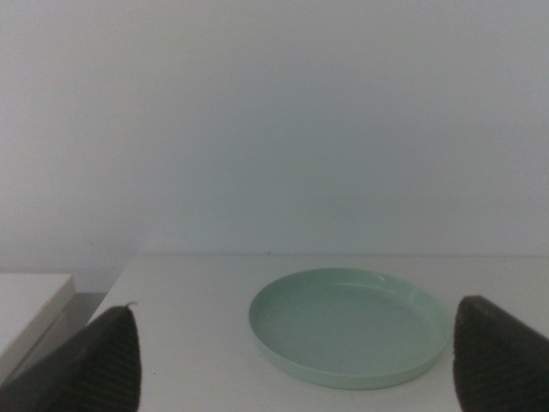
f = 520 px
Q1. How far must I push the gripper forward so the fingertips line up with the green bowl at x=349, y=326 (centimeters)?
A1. 32.6

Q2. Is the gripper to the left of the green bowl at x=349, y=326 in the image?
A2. yes

